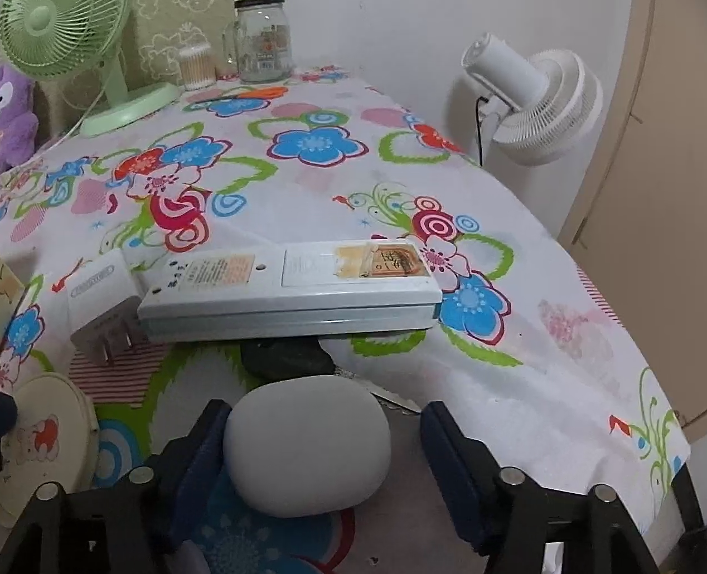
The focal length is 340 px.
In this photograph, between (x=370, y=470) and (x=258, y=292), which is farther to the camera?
(x=258, y=292)

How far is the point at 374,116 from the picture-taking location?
32.6 centimetres

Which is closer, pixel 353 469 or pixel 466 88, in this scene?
pixel 353 469

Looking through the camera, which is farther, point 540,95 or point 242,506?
point 540,95

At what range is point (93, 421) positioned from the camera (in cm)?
10.3

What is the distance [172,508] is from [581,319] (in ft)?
0.642

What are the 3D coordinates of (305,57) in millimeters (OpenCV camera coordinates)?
(-80, -436, 539)

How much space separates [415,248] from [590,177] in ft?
3.779

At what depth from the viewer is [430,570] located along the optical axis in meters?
0.082

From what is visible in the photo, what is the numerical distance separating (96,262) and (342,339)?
132 millimetres

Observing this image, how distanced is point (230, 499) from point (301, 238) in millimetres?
134

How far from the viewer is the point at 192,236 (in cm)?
18.8

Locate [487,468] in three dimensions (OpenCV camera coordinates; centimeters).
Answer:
(3.6, 4.6, 7.6)

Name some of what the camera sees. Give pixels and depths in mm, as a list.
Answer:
- floral tablecloth [329,200]: 212 mm

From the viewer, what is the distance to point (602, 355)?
141mm

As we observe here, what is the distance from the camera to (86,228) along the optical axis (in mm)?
199

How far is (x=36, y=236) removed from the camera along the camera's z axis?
0.648ft

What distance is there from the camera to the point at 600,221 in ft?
3.079
